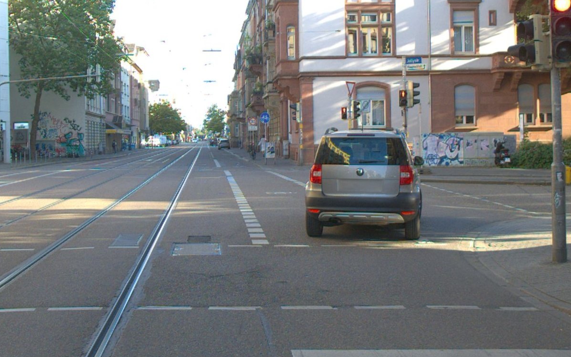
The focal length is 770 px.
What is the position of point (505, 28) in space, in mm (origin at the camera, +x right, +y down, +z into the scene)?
(12118, -7858, 42762)

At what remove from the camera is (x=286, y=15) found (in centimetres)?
4341

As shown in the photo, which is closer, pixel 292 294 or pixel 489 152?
pixel 292 294

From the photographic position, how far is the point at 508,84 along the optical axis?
43.0m

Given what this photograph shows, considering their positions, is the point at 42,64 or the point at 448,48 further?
the point at 42,64

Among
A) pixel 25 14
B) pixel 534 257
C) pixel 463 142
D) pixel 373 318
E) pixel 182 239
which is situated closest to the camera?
pixel 373 318

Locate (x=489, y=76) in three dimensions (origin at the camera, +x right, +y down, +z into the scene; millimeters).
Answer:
(11258, -5377, 42930)

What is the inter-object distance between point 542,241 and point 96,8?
6320 cm

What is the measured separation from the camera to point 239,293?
7.88 metres

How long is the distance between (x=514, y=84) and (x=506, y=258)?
34.4 metres

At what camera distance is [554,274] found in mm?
9004

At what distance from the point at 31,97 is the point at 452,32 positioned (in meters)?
47.4

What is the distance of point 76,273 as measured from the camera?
28.7ft

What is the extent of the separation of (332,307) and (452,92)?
121 feet

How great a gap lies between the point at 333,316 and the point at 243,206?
10467 millimetres

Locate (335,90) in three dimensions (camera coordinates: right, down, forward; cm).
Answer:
(275, -461, 4230)

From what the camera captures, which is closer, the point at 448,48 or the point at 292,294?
the point at 292,294

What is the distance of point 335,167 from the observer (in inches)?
456

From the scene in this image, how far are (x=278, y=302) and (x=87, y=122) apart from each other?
72.1m

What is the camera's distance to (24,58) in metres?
74.9

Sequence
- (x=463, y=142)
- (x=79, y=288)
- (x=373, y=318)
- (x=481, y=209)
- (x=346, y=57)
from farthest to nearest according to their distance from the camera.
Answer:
(x=346, y=57) → (x=463, y=142) → (x=481, y=209) → (x=79, y=288) → (x=373, y=318)

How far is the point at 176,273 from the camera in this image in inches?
348

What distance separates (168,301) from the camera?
24.6ft
